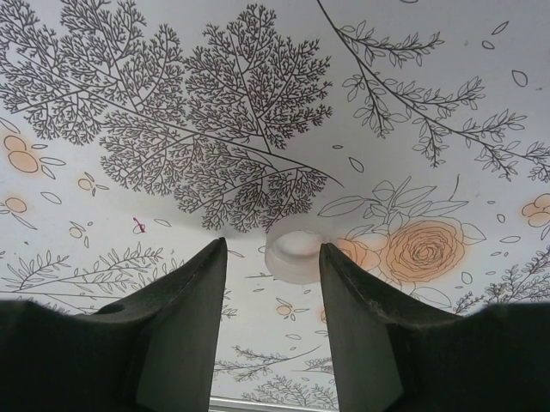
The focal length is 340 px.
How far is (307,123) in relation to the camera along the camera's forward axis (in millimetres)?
127

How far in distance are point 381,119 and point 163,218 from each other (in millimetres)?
101

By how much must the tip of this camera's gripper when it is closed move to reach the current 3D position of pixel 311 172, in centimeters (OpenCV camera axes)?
(1.6, -3.2, -1.1)

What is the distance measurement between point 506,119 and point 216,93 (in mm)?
108

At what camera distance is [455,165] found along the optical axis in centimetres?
13.6

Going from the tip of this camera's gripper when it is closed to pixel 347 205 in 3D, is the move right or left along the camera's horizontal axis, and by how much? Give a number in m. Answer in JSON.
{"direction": "right", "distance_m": 0.032}

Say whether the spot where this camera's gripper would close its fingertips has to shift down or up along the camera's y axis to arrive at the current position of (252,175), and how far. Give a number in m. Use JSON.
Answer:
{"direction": "up", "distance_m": 0.031}

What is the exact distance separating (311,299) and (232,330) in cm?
5.2

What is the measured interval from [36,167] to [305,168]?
0.111 metres

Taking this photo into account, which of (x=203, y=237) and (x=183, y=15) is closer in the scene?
(x=183, y=15)

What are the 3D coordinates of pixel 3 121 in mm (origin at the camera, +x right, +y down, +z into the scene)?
(-104, -32, 128)

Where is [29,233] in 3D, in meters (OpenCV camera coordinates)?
(-0.116, 0.014, 0.157)

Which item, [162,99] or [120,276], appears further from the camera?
[120,276]

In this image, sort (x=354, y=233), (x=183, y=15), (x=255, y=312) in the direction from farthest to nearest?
(x=255, y=312), (x=354, y=233), (x=183, y=15)

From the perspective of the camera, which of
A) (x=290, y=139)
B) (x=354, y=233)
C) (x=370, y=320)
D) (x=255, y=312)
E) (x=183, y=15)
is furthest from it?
(x=255, y=312)

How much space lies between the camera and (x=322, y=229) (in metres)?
0.154

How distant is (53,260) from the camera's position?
16.6 centimetres

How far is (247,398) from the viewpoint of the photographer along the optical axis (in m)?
0.233

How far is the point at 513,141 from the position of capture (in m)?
0.130

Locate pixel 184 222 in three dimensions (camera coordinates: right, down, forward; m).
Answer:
(-0.042, 0.008, 0.153)

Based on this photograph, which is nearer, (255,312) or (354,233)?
(354,233)

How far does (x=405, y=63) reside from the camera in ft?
0.378

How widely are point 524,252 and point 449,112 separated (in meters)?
0.087

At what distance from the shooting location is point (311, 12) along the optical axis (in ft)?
0.353

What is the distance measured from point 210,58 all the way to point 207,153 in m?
0.035

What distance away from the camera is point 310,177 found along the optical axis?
5.49 inches

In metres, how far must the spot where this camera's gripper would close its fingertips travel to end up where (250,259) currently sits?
0.020
